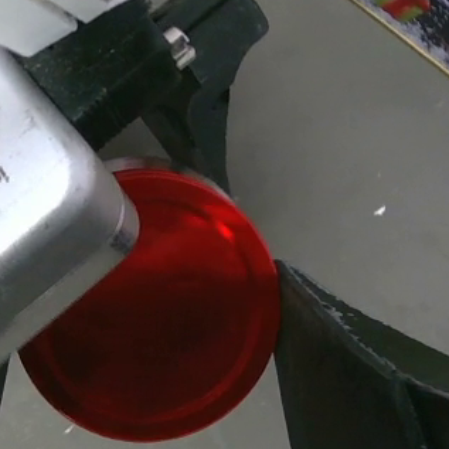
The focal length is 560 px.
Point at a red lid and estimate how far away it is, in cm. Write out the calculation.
Position in the image: (163, 349)
Edge pixels: (102, 436), (229, 200)
Span in the image = √((229 - 102)² + (436 - 200)²) = 268 px
Physical span ≈ 6.4 cm
Distance from the camera = focal length · physical span / span in the image = 560 · 6.4 / 268 = 13.4 cm
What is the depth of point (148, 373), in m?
0.131
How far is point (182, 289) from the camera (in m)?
0.130
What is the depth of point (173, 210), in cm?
12.8
